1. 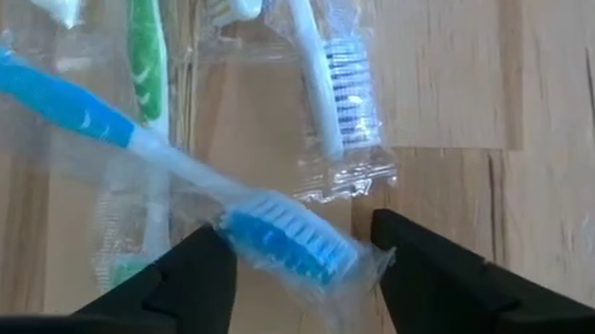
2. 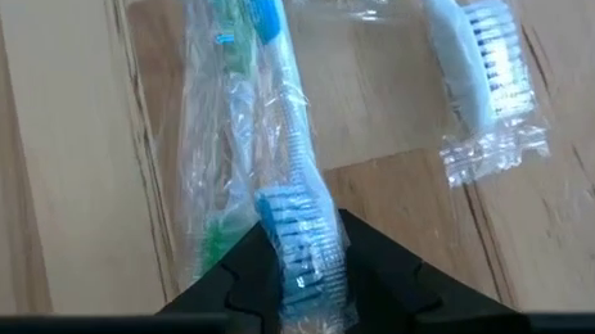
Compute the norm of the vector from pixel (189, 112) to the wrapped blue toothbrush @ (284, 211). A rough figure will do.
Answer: 0.04 meters or so.
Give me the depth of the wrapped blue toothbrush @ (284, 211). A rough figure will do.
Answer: About 0.09 meters.
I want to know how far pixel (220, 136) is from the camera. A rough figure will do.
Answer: It's about 0.11 meters away.
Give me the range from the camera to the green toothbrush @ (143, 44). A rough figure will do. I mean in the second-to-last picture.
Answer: Around 0.11 meters.
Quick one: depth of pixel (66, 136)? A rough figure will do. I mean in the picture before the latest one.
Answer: 0.11 meters, roughly.
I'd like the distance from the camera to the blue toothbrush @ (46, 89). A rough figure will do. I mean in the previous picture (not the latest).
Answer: Roughly 0.11 meters from the viewpoint.
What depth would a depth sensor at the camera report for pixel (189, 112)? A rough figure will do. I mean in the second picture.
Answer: I'd say 0.11 meters.
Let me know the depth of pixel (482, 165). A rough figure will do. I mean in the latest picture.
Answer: Depth: 0.10 meters.
